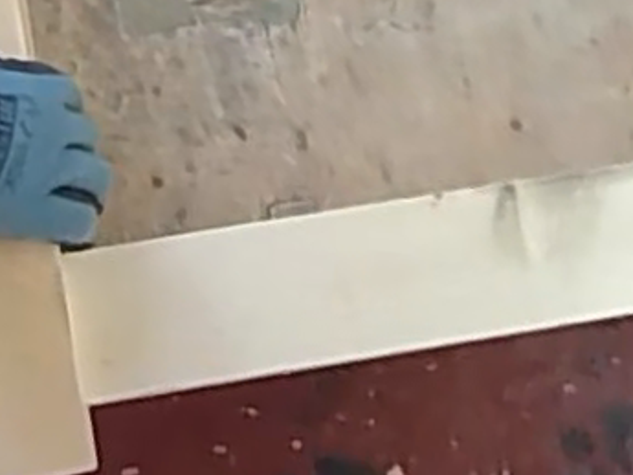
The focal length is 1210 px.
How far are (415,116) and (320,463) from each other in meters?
0.183

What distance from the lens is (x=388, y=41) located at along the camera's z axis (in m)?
0.642

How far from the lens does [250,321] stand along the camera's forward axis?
553 millimetres

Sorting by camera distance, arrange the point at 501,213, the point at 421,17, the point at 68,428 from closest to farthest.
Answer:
1. the point at 68,428
2. the point at 501,213
3. the point at 421,17

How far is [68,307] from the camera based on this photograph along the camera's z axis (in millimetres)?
539

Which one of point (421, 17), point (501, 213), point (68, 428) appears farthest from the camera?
point (421, 17)

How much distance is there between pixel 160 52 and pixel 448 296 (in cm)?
19.8

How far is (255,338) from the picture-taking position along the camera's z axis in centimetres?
55.2

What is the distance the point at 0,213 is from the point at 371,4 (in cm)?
23.8

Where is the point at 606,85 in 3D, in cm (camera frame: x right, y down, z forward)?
(15.4, -8.1, 65.4)

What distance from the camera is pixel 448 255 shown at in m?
0.570

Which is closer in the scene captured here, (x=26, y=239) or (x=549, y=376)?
(x=26, y=239)

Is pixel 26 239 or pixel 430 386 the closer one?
pixel 26 239

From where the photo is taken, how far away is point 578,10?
0.659 meters

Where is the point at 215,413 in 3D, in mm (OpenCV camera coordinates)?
(-50, 86, 597)

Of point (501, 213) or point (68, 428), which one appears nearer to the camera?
point (68, 428)

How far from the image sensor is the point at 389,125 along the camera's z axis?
632 millimetres

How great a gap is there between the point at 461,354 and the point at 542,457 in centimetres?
6.2

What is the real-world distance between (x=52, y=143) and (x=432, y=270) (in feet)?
0.601

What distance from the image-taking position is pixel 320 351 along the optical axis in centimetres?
55.4

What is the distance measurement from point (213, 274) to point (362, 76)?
0.484 ft

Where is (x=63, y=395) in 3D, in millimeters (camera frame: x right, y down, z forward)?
(-111, 69, 530)

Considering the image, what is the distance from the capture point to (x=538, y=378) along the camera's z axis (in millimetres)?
620
